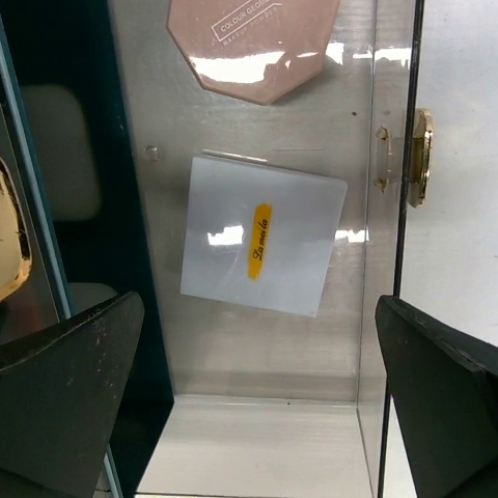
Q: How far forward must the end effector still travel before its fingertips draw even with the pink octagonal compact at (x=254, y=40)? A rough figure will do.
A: 8 centimetres from the fingertips.
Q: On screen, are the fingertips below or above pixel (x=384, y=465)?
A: In the shot, the fingertips are above pixel (x=384, y=465).
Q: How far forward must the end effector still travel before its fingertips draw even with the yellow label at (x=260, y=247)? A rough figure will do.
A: 6 centimetres from the fingertips.
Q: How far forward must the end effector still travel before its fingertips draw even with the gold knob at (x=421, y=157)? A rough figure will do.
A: 4 centimetres from the fingertips.
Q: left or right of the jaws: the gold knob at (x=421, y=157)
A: Should be right.
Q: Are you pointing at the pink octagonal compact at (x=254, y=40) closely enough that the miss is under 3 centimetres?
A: No
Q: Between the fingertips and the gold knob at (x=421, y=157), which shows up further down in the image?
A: The fingertips are further down in the image.
